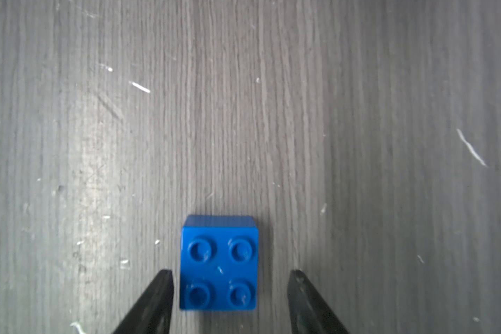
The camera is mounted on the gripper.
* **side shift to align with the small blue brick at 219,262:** 0.8cm to the left
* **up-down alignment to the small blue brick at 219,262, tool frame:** 0.8cm up
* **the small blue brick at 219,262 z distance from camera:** 9.4cm
